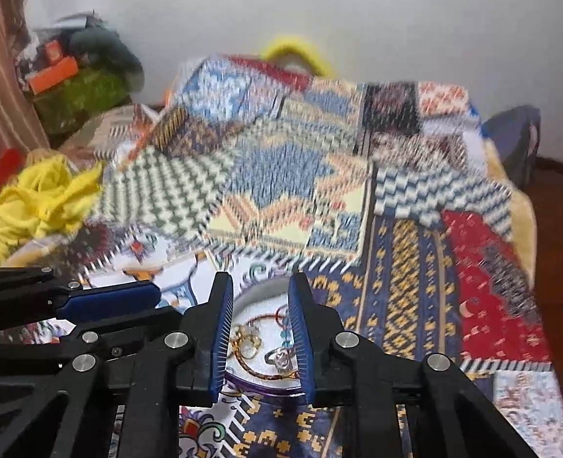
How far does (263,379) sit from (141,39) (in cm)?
178.6

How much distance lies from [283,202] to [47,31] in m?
1.751

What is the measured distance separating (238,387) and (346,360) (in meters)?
0.168

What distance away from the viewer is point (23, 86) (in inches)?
44.23

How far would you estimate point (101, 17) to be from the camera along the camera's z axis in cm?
122.2

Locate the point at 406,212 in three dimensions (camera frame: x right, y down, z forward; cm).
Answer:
(14.0, -1.6, 31.7)

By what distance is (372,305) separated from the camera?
9.65 inches

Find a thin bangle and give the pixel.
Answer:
[261,370]

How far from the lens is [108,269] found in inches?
10.75

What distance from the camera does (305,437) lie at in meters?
0.173

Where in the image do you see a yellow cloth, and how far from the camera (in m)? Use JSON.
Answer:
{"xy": [36, 203], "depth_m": 0.510}

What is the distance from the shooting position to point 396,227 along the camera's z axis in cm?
30.4

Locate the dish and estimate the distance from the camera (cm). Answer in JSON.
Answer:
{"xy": [266, 289], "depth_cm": 24.8}

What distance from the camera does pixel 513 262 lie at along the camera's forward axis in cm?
29.0

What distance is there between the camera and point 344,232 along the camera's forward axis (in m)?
0.310

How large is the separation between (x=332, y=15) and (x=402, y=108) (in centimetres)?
80.0

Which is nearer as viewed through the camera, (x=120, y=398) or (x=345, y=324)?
(x=120, y=398)

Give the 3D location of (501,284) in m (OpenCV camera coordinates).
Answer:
(0.219, 0.058, 0.239)

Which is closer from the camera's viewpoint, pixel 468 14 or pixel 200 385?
pixel 200 385

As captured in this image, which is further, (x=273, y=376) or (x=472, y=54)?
(x=472, y=54)
